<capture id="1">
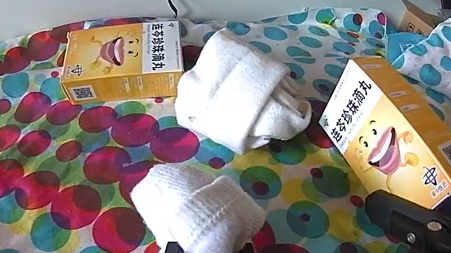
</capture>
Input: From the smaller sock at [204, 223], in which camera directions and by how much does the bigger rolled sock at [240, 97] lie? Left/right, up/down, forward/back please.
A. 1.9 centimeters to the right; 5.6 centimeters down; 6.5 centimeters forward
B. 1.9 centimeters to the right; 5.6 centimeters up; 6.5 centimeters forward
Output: B. 1.9 centimeters to the right; 5.6 centimeters up; 6.5 centimeters forward
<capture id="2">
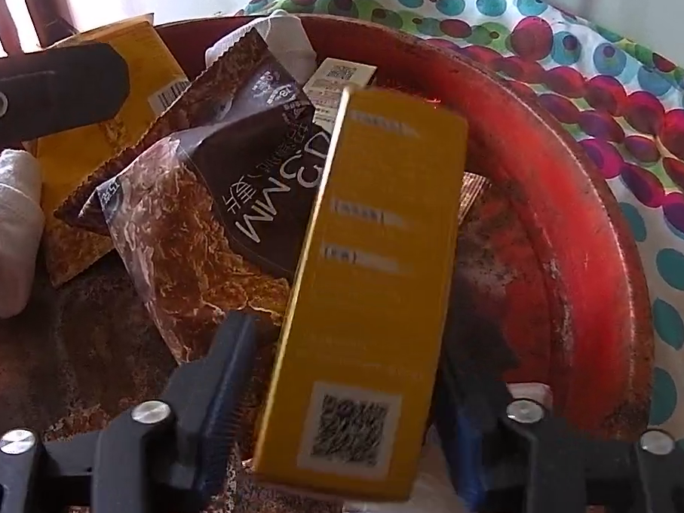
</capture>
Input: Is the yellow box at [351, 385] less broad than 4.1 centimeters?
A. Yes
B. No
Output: A. Yes
